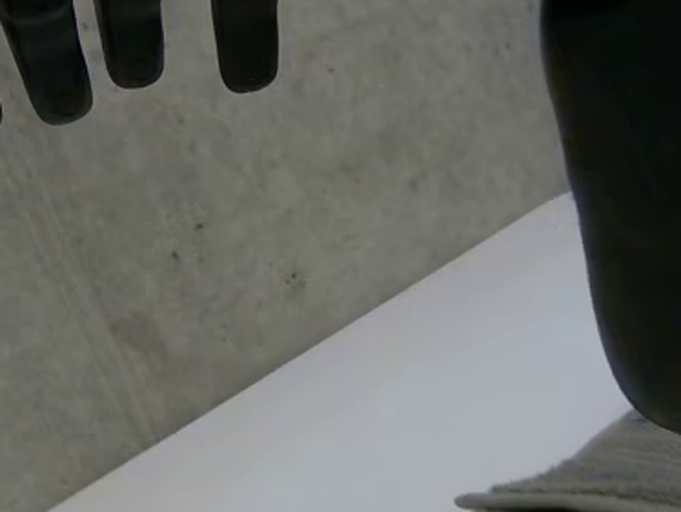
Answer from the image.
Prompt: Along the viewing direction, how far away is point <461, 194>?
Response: Point <461, 194> lies at roughly 0.90 m from the camera.

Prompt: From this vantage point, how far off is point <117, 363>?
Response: Point <117, 363> appears at a camera distance of 0.64 m.

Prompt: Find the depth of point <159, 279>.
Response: The distance from the camera to point <159, 279> is 0.67 m.

